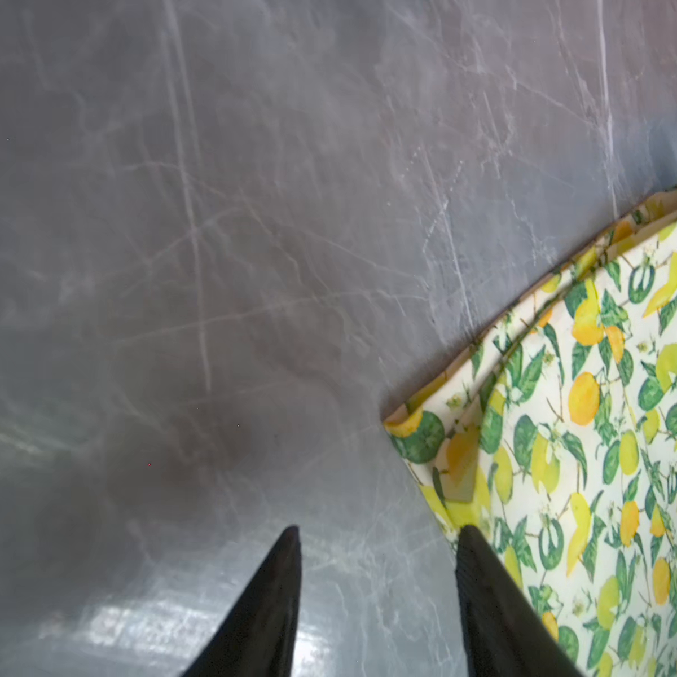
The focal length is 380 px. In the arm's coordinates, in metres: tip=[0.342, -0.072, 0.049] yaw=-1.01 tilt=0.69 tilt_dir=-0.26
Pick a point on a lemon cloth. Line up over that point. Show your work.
Lemon cloth: pixel (577, 440)
Spot straight below the gripper: (319, 494)
Error right in the picture: about 0.125 m
Error up in the picture: about 0.002 m
Picture right, in the arm's axes = (cos(yaw), sin(yaw)) = (cos(-1.01), sin(-1.01)) = (0.532, -0.847)
Picture up, in the arm's axes = (-sin(yaw), cos(yaw)) = (0.847, 0.532)
Move = error right * picture right + error up * picture up = 0.125 * (0.532, -0.847) + 0.002 * (0.847, 0.532) = (0.068, -0.105) m
Goal = tip + move = (0.342, -0.072) + (0.068, -0.105) = (0.410, -0.177) m
Distance to move = sqrt(0.068^2 + (-0.105)^2) = 0.125 m
Lined up before moving (within 0.02 m)? 0.125 >= 0.02, so no
